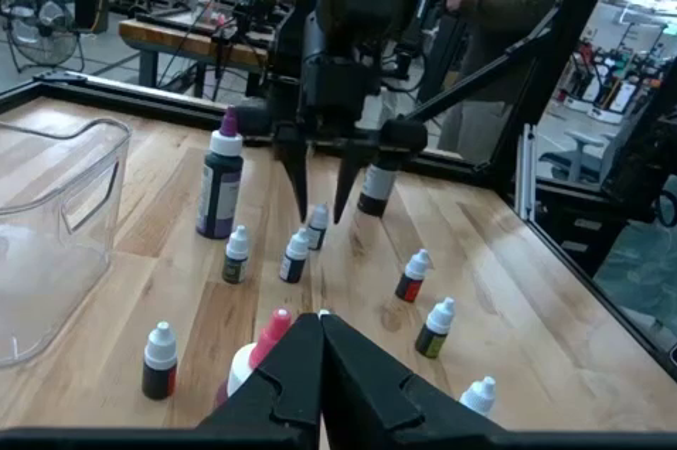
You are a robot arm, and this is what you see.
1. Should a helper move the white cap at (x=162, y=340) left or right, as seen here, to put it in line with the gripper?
Right.
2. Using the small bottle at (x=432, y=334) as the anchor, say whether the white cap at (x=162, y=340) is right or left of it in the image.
Left.
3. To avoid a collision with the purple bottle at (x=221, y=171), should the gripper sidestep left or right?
Right.
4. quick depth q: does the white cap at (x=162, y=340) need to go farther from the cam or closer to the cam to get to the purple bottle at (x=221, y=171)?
Farther.
